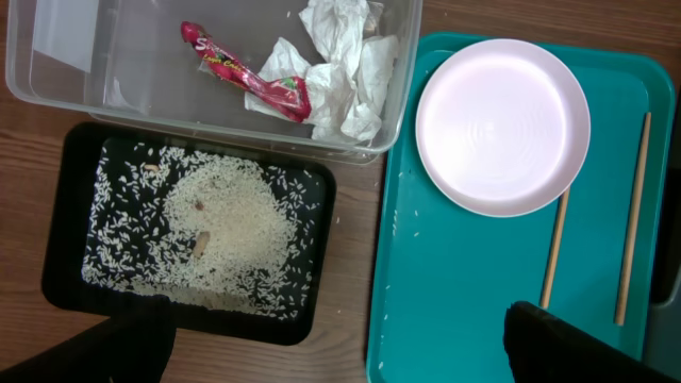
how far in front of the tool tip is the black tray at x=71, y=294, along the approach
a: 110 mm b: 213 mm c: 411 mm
b: 213 mm

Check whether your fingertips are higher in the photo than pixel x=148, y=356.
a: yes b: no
a: yes

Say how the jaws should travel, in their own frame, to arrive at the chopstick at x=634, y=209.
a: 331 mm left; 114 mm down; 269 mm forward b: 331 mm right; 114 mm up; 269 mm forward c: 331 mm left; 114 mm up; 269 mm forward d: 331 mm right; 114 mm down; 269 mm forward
d: 331 mm right; 114 mm down; 269 mm forward

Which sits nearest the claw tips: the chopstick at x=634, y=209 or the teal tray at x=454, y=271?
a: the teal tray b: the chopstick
a: the teal tray

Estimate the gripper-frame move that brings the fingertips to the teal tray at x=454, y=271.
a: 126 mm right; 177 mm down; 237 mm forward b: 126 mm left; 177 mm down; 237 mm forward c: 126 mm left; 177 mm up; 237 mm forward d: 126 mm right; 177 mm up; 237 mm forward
a: 126 mm right; 177 mm down; 237 mm forward

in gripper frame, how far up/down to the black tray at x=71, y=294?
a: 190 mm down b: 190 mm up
a: 190 mm down

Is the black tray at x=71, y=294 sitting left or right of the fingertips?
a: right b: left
b: left

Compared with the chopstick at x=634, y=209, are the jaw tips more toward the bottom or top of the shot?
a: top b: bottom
b: bottom

